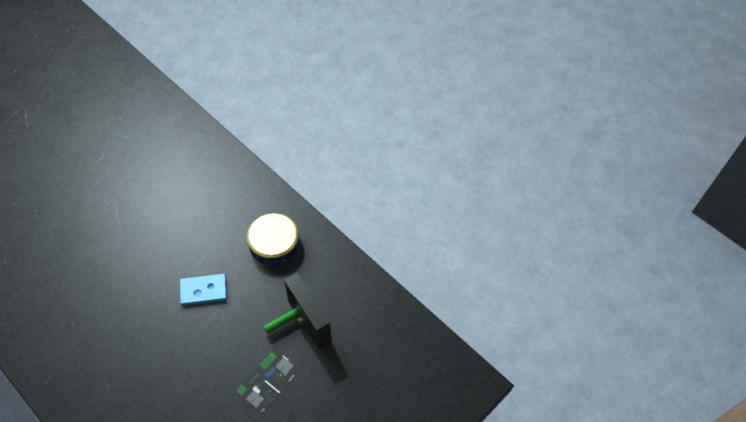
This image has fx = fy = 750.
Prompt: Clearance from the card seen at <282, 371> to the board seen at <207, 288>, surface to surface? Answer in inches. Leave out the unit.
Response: 4.6

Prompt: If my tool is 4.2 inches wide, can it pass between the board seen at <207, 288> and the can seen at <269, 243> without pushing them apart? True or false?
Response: False

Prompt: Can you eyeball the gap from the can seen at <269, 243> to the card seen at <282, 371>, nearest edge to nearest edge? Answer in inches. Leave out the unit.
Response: 5.7

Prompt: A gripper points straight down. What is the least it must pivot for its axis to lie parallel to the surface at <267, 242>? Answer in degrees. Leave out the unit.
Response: 90

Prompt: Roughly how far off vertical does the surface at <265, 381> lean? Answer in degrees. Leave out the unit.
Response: 90

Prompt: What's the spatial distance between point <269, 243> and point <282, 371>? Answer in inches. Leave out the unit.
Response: 8.3

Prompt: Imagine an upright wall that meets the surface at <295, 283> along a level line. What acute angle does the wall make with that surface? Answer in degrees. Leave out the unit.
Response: 90

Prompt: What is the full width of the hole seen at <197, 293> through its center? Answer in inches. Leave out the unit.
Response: 0.6

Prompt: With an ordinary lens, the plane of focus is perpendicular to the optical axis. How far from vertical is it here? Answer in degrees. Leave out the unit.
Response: 58

